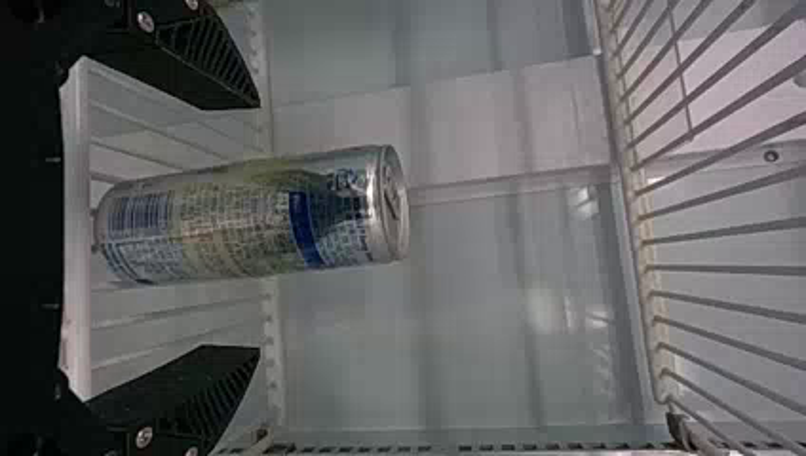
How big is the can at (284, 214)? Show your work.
Physical size ≈ 13.7 cm
Opposite edges: (96, 236), (406, 201)
Size in pixels = √((406 − 96)² + (236 − 201)²) = 312 px
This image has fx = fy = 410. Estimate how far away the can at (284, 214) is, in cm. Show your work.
Distance = focal length × physical size / size in pixels = 410 × 13.7 / 312 = 18.0 cm
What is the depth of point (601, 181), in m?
0.306
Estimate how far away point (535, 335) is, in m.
0.307
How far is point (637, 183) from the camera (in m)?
0.282
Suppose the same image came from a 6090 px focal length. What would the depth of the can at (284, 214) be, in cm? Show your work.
Distance = focal length × physical size / size in pixels = 6090 × 13.7 / 312 = 267.4 cm
